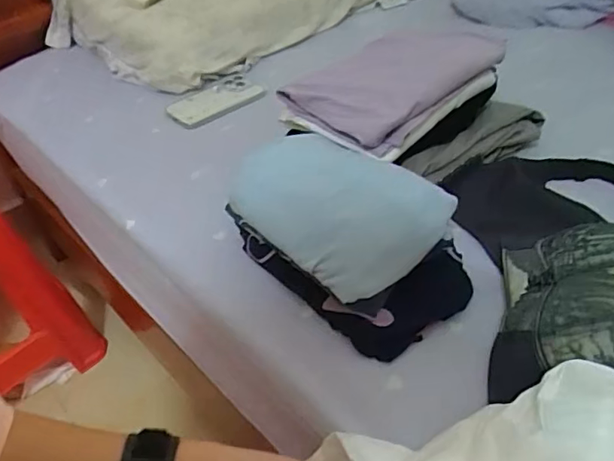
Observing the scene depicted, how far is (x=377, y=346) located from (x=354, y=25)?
701 millimetres

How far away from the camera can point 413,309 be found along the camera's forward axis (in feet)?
1.629

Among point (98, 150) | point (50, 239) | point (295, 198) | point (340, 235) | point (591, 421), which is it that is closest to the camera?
point (591, 421)

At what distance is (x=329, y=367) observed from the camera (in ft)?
1.606

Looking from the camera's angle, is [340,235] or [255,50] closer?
[340,235]

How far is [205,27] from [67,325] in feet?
1.977

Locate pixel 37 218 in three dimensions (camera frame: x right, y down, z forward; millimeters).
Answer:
(-601, -26, 1187)

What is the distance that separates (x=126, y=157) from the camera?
0.726 metres

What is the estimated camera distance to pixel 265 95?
81.3 centimetres

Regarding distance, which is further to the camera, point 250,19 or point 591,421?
point 250,19

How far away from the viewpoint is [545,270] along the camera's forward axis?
46.7 cm

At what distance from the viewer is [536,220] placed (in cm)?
58.4

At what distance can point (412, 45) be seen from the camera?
0.616m

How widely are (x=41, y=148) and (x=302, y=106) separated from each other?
0.429 m

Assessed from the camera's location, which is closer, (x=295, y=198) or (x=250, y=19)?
(x=295, y=198)

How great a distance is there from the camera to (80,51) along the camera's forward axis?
944 mm

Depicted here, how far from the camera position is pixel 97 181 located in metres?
0.708

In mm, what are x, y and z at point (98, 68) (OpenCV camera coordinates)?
(-356, -275, 906)

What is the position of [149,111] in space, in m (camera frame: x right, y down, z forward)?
(-0.236, -0.178, 0.796)

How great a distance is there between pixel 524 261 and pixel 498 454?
0.194 metres

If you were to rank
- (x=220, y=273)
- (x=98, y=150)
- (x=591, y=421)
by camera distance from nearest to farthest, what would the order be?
(x=591, y=421) < (x=220, y=273) < (x=98, y=150)

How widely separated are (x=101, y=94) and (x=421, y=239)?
617mm

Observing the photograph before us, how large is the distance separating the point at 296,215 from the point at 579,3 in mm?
715
